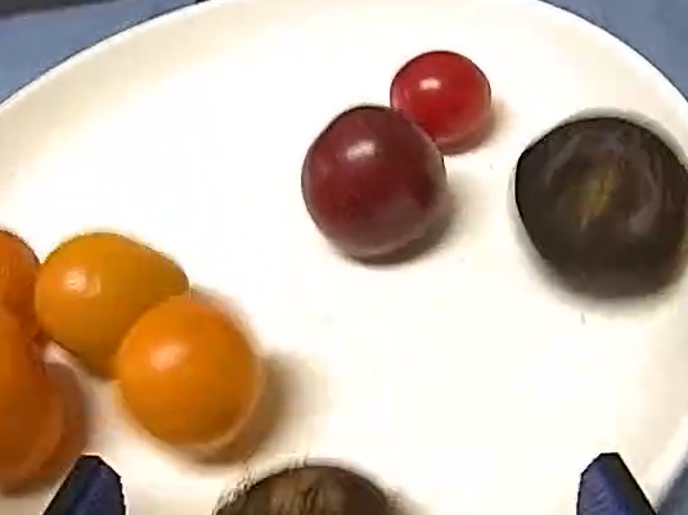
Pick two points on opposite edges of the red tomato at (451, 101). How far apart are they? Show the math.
Real size: about 3.0 cm
Opposite edges: (408, 63), (484, 130)
Size in the image = sqrt((484 - 408)^2 + (130 - 63)^2) = 101 px
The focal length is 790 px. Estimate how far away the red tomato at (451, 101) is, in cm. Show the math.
Depth = focal length * real size / size in the image = 790 * 3.0 / 101 = 23.5 cm
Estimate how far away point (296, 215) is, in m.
0.24
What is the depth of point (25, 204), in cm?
26.6
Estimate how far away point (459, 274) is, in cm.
20.9
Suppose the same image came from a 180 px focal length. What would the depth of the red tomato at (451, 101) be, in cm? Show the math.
Depth = focal length * real size / size in the image = 180 * 3.0 / 101 = 5.3 cm
